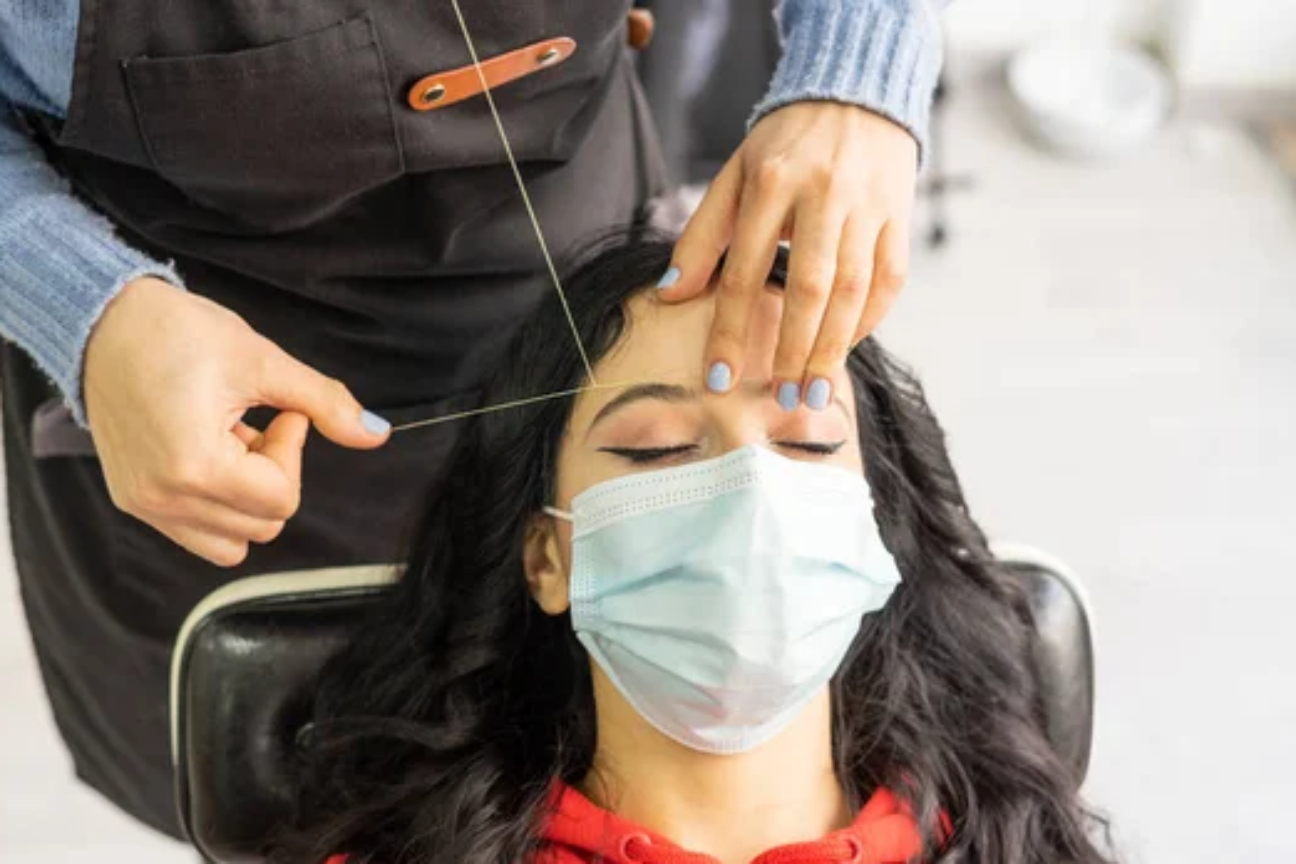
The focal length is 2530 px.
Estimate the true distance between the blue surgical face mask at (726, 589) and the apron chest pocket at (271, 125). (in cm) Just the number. 27.9
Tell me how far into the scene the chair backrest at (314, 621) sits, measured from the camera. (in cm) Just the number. 123.8
